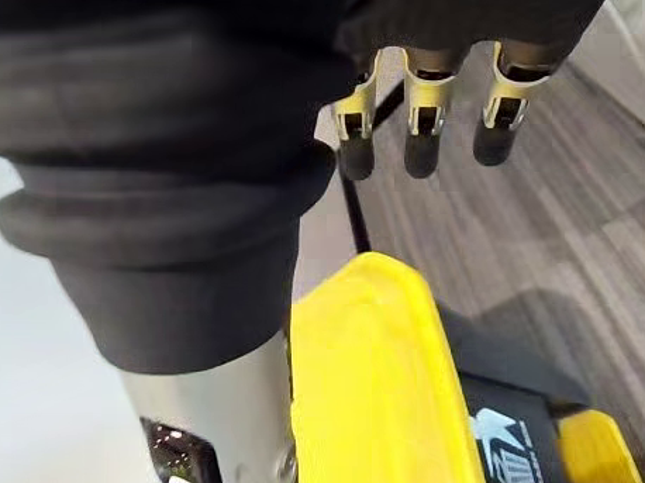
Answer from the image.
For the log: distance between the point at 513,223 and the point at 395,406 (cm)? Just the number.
58.2
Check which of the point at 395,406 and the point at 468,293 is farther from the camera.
point at 468,293
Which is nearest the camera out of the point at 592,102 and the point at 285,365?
point at 285,365
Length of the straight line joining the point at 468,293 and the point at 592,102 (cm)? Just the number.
39.9
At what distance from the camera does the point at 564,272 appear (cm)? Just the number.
64.6
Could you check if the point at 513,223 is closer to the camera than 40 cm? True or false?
False
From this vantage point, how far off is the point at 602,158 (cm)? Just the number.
65.9
